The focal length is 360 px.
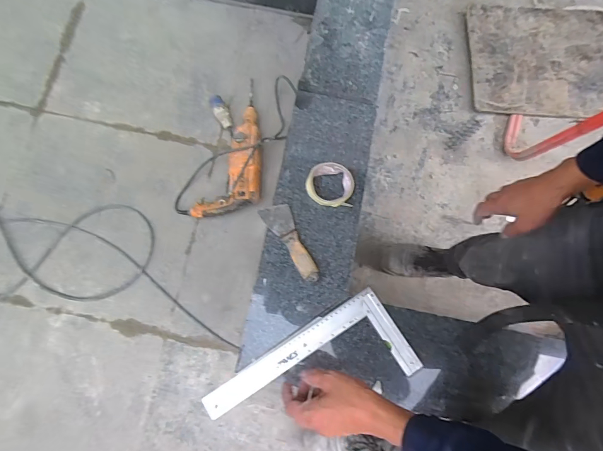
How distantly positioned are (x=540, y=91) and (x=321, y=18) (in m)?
1.16

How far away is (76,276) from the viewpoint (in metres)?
1.08

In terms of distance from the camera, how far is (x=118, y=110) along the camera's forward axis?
1221 millimetres

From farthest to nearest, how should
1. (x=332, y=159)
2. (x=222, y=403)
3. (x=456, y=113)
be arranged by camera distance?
(x=456, y=113)
(x=332, y=159)
(x=222, y=403)

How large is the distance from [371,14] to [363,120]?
277 millimetres

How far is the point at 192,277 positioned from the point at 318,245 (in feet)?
1.81

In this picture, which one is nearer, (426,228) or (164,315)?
(164,315)

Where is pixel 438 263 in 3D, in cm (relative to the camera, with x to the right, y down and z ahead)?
(45.6, 12.8, 121.0)

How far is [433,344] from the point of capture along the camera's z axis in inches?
26.31

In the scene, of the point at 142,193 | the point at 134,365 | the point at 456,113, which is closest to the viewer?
the point at 134,365

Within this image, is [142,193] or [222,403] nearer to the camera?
[222,403]

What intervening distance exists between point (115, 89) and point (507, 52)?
1559 millimetres

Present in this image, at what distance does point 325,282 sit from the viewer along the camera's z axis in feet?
2.26

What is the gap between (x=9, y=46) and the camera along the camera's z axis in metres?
1.26

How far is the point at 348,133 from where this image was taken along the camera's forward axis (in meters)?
0.77

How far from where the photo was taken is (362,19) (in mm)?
839

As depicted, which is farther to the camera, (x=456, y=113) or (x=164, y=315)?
(x=456, y=113)

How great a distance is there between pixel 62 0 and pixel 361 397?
1619mm

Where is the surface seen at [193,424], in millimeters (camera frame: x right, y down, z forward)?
(-303, 563, 1006)

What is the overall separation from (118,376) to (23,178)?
71.6 centimetres

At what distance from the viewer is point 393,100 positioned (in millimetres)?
1473

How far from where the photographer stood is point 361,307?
0.67m

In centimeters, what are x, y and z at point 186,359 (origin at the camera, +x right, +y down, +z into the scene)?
(-33.6, 39.3, 104.2)
